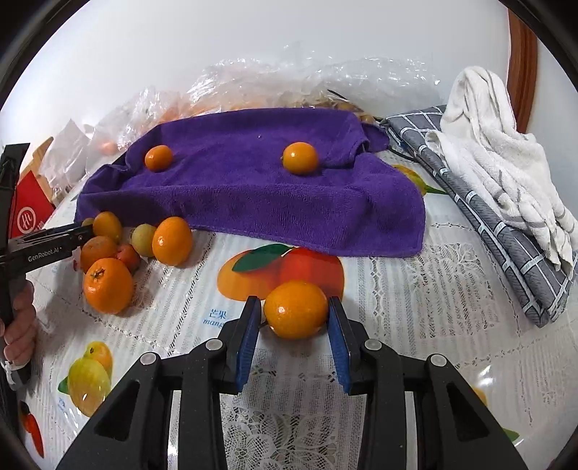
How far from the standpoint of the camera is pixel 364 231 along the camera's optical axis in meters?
0.14

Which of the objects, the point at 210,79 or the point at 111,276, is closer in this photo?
the point at 111,276

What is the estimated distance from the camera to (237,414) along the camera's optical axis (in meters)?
0.09

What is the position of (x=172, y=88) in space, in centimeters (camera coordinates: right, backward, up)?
(-27.1, -35.0, 35.4)

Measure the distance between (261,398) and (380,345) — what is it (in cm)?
6.8

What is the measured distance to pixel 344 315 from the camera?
0.316 feet

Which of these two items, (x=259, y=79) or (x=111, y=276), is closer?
(x=111, y=276)

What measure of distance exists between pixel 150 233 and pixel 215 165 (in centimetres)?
12.3

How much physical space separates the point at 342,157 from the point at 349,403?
20.2 cm

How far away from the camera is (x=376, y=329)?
0.384ft

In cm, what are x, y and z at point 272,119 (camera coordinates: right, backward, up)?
(-3.1, -28.3, 18.2)

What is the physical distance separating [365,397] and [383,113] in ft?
1.34

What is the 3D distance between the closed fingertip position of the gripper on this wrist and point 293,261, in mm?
34

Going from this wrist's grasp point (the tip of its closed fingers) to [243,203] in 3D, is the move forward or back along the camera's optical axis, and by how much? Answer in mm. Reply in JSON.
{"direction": "forward", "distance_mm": 23}

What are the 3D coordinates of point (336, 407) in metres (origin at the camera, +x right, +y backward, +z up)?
(0.022, -0.090, -0.082)

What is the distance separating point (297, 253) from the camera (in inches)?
6.08

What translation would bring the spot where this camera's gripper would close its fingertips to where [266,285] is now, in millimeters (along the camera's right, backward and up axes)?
(-18, -11, 11)

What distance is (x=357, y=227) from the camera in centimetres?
14.3

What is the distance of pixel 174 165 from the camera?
0.25 m

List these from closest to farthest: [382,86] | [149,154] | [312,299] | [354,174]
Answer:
[312,299]
[354,174]
[149,154]
[382,86]

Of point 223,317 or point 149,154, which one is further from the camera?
point 149,154

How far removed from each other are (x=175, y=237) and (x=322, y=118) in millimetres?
247

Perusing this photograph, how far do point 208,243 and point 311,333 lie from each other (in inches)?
4.15

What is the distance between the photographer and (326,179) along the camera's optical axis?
201 millimetres

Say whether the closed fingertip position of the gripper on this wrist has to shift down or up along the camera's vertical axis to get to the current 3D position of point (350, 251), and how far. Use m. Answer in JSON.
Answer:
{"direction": "up", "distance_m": 0.033}

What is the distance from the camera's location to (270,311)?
0.348ft

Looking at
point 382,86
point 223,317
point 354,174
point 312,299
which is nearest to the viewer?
point 312,299
